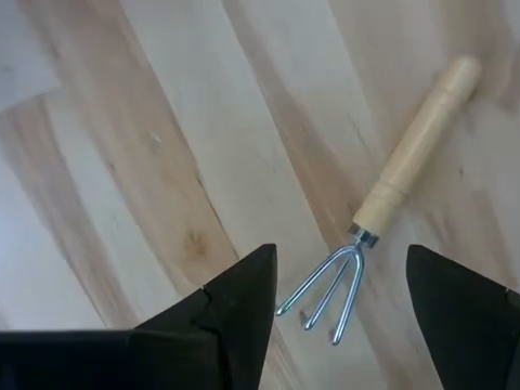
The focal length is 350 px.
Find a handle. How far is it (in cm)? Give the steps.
Position in the image: (454, 87)
Endpoints: (365, 229), (472, 58)
Size in pixels = sqrt((472 - 365)**2 + (229 - 58)**2) = 202 px
Physical size ~ 10.2 cm
Distance from the camera = focal length * physical size / size in pixels = 350 * 10.2 / 202 = 17.7 cm
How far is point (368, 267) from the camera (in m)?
0.197
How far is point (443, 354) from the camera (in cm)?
8.4
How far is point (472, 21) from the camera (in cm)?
17.5
